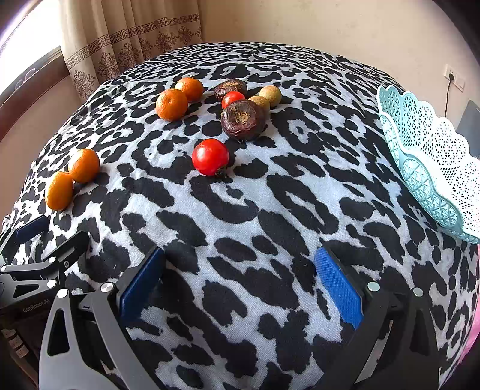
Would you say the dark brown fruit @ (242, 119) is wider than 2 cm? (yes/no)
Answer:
yes
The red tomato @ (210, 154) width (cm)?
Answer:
2.8
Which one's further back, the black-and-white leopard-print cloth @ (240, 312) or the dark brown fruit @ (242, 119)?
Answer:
dark brown fruit
